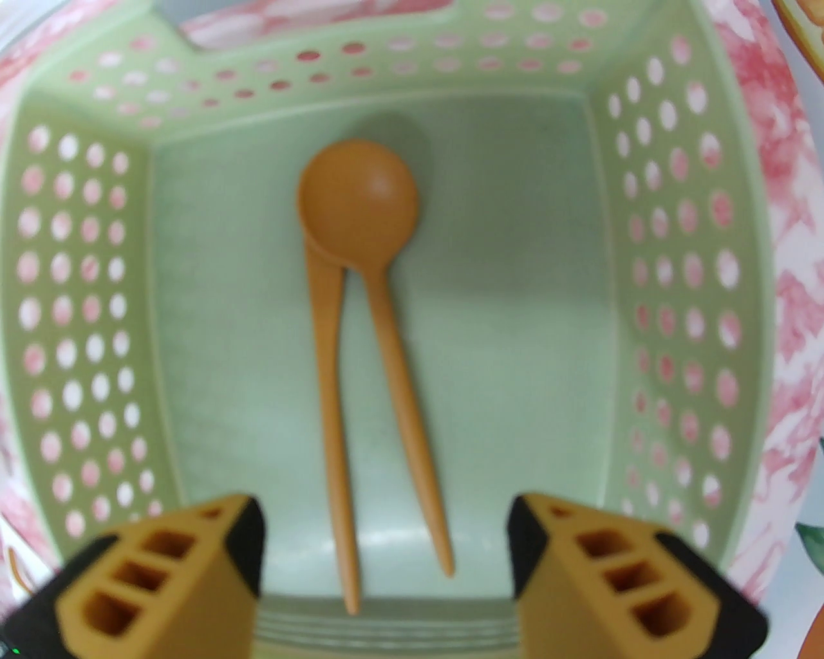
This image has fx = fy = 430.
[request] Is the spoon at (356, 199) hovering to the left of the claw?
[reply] Yes
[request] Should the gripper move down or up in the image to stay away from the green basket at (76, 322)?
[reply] Down
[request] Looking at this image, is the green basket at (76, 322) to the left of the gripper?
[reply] Yes
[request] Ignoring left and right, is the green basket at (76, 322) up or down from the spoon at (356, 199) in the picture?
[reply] Down
